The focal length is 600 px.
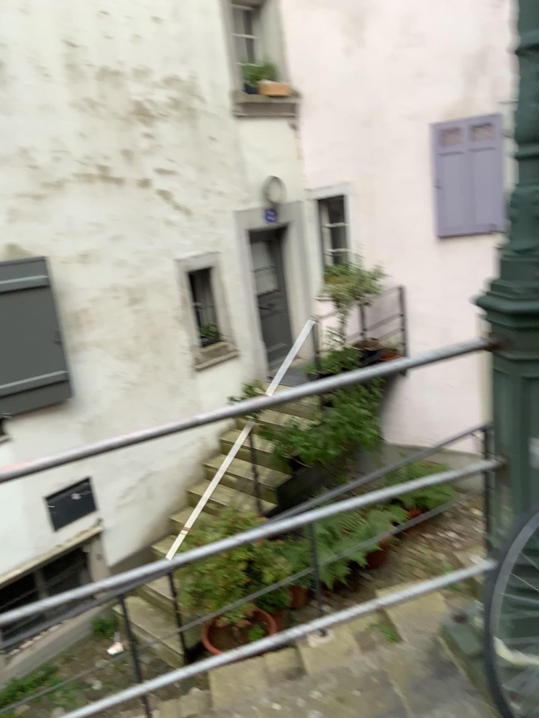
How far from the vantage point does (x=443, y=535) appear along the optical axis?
160 inches

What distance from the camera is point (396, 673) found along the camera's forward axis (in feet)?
5.54

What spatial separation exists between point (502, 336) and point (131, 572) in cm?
104

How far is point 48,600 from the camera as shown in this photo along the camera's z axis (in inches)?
51.4

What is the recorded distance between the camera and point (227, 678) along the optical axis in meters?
3.35

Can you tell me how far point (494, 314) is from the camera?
1354 mm

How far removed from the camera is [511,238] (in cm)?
134

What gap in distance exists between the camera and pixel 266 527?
1.63 meters

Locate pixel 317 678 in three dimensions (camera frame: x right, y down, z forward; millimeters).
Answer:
(136, 938, 1734)

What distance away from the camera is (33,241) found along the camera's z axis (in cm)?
488

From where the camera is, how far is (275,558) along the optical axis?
450cm

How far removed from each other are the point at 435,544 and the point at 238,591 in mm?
1404

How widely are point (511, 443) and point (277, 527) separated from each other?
63 centimetres

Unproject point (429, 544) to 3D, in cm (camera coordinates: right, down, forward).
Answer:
(106, 125, 396)

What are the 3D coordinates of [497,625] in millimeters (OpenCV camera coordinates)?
(627, 745, 1650)
